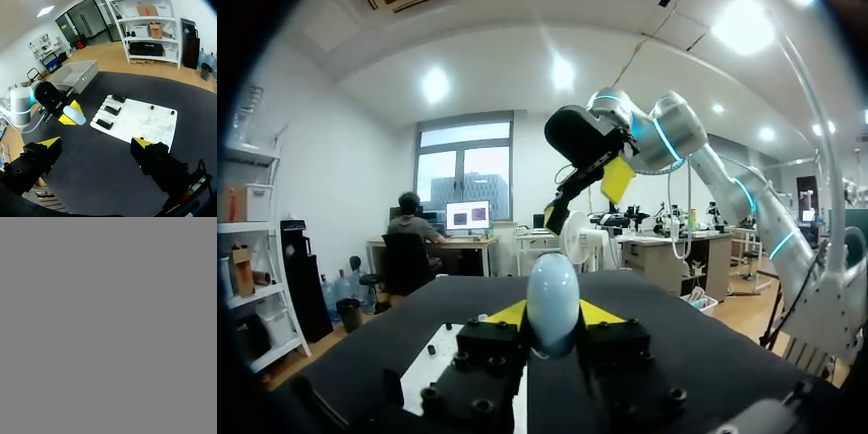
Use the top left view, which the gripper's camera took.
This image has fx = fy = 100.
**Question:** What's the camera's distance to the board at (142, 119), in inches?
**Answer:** 12.3 inches

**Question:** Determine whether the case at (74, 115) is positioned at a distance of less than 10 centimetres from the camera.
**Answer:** no

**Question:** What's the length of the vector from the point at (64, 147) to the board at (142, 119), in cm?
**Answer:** 31.5 centimetres

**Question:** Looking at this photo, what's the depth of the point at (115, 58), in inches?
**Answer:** 87.6 inches

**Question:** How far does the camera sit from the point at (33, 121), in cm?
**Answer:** 49.5 centimetres

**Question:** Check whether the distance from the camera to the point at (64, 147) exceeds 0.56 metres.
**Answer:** no

